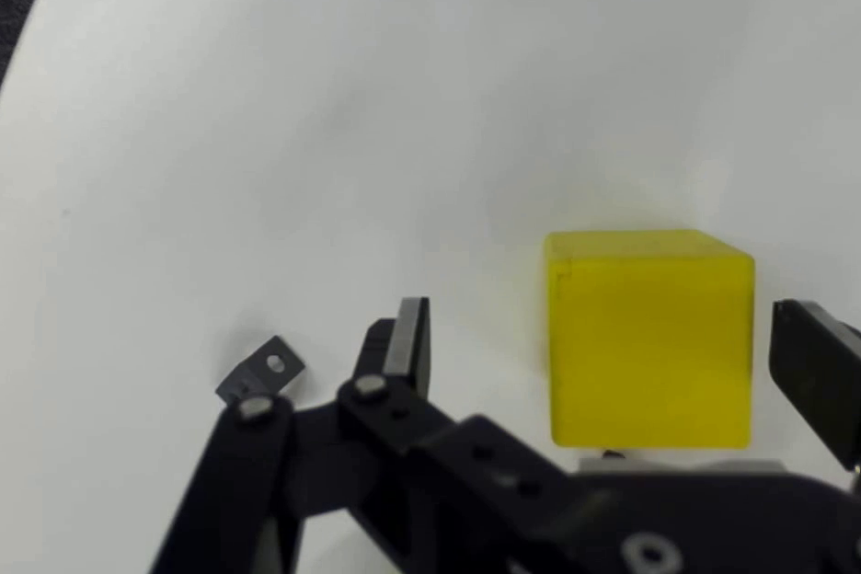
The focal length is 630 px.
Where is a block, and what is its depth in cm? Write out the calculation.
Location: (650, 350)
Endpoints: (548, 341), (753, 338)
Size in the image = sqrt((753 - 548)^2 + (341 - 338)^2) = 205 px
True size ≈ 5.0 cm
Distance from the camera = focal length * true size / size in the image = 630 * 5.0 / 205 = 15.4 cm
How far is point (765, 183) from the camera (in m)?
0.20
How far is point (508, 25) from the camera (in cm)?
19.6
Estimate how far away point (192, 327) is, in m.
0.22
